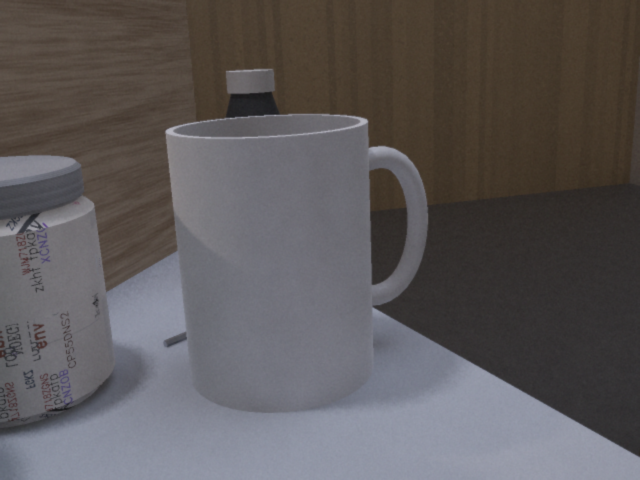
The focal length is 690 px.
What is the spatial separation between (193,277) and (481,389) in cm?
13.1

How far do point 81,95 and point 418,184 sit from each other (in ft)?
0.695

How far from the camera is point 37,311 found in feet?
0.886

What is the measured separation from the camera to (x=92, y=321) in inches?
11.56

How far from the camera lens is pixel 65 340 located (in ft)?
0.921

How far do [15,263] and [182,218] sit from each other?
0.214ft

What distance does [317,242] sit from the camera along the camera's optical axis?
0.880 feet

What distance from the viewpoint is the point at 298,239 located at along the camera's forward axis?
10.42 inches

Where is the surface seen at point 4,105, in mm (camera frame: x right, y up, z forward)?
(-160, 68, 347)

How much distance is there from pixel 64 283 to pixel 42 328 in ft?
0.064

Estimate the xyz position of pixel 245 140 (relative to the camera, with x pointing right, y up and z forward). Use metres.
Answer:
(-0.027, 0.037, 0.253)

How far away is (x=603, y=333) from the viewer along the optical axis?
2.413 metres

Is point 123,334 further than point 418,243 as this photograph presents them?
Yes

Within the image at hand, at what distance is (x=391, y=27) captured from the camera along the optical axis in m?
4.064

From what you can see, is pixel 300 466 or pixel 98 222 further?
pixel 98 222

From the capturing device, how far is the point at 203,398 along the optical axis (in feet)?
0.975

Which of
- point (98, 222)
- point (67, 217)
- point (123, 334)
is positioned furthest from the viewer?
point (98, 222)

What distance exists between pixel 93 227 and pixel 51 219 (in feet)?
0.086

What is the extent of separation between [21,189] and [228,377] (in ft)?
0.360

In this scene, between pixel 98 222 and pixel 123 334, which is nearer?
pixel 123 334

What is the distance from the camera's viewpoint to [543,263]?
3185mm

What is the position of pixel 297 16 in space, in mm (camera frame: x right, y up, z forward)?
(-128, 1271, 3900)

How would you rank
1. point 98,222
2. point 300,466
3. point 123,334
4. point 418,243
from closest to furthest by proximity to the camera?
1. point 300,466
2. point 418,243
3. point 123,334
4. point 98,222
